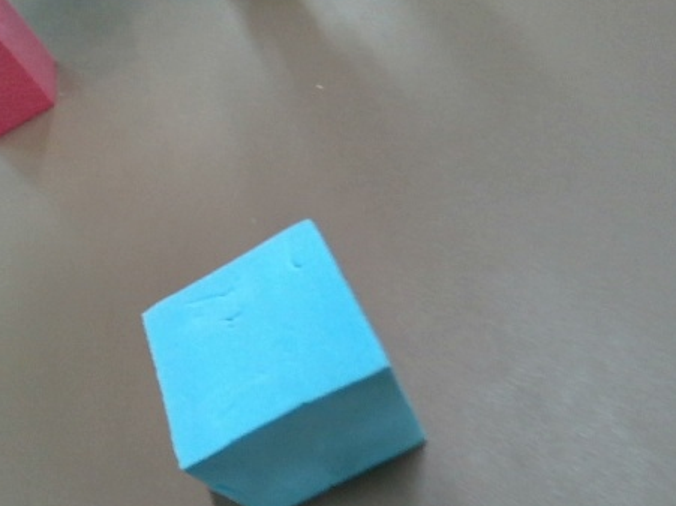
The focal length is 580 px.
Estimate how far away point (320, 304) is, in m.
0.167
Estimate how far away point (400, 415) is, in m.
0.174
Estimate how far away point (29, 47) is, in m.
0.402
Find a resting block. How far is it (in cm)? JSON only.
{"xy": [285, 403], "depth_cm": 15.6}
